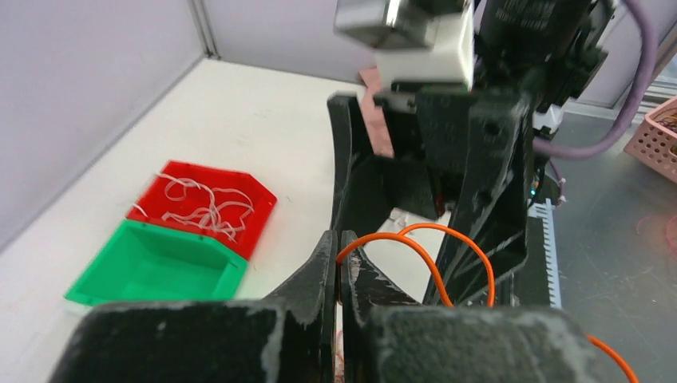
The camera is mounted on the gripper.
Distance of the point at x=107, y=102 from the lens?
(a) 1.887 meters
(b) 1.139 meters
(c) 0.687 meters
c
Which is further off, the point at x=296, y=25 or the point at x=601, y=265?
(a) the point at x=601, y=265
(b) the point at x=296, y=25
b
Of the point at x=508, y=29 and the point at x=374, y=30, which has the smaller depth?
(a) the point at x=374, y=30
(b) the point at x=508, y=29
a
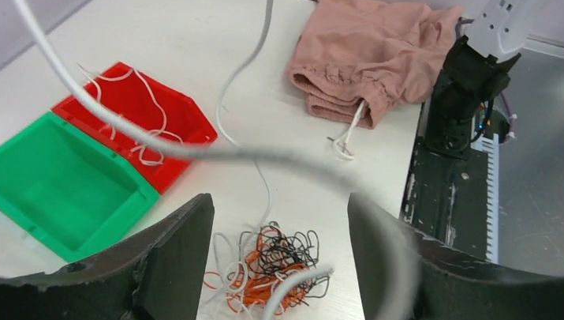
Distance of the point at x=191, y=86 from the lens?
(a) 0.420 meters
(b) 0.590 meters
b
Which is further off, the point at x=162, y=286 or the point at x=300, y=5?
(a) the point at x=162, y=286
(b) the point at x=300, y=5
b
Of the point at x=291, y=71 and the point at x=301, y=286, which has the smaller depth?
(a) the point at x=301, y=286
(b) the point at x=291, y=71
a
